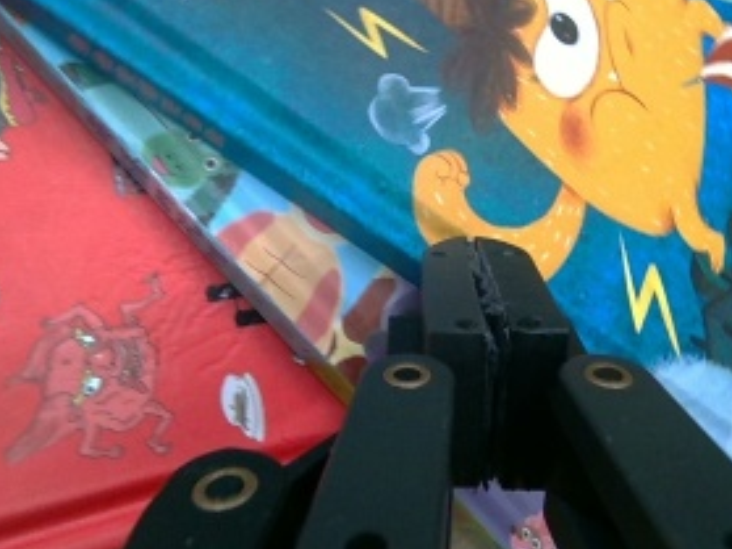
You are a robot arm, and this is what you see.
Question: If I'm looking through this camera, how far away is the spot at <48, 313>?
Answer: Approx. 100 mm.

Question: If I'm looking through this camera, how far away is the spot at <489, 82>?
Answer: Approx. 127 mm.

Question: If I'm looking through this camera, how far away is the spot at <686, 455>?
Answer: Approx. 55 mm.

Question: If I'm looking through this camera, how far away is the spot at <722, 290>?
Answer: Approx. 148 mm.

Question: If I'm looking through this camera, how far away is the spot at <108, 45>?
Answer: Approx. 102 mm.

